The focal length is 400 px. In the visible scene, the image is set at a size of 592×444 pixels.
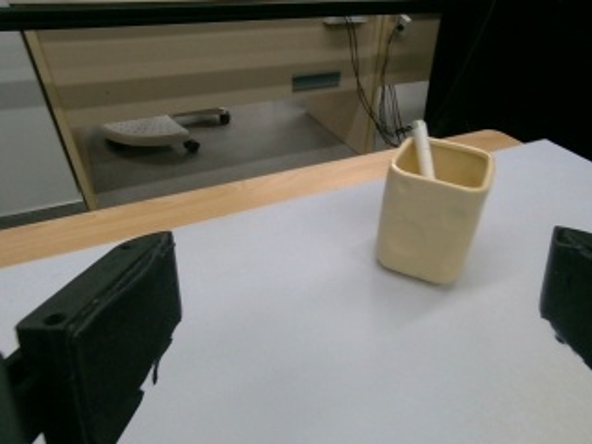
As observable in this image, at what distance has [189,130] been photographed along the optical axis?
6.838 ft

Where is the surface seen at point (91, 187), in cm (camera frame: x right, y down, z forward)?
(-73.6, -12.4, 148.8)

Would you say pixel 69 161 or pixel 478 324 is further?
pixel 69 161

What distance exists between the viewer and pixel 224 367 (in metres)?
0.304

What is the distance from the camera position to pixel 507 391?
0.287 m

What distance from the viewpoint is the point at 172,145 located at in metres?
1.943

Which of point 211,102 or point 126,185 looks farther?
point 126,185

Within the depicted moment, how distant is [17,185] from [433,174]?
1.406 m

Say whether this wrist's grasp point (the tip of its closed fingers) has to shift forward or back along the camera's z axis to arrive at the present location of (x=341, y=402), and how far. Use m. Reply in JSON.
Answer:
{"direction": "forward", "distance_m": 0.168}

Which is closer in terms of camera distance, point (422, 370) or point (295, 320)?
point (422, 370)

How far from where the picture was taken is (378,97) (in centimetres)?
176.8

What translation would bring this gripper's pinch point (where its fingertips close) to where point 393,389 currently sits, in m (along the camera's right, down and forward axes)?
(0.055, 0.115, 0.176)

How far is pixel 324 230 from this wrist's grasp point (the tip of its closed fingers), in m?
0.326

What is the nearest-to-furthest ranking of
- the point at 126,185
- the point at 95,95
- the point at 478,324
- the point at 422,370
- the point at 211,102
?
the point at 422,370, the point at 478,324, the point at 95,95, the point at 211,102, the point at 126,185

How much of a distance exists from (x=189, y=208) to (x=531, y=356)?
0.391m

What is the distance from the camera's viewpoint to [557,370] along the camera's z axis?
11.79 inches

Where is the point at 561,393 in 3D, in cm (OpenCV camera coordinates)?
(19.7, 12.7, 28.5)

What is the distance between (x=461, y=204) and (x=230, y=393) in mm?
224

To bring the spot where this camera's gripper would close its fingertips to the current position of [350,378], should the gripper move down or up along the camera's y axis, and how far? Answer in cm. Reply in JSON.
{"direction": "down", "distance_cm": 10.9}

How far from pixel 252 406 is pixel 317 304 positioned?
105mm

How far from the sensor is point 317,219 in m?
0.455

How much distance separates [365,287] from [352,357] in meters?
0.078

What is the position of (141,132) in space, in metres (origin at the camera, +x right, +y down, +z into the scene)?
(-0.671, -0.391, 1.787)

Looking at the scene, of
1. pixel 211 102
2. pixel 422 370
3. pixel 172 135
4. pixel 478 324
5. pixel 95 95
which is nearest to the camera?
pixel 422 370

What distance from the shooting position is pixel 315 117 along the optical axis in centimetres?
224.4

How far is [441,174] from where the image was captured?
0.381m

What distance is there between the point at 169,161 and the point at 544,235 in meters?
1.651
